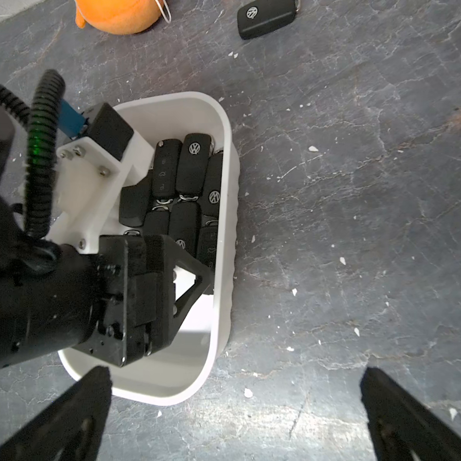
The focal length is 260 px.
- Which way should the orange plush slide to reach the nearer side edge of the photo, left or right?
- Left
- The orange plush should sit in the middle of the final image. Adding canvas is not allowed, only trimming: which side, left or right?
- Right
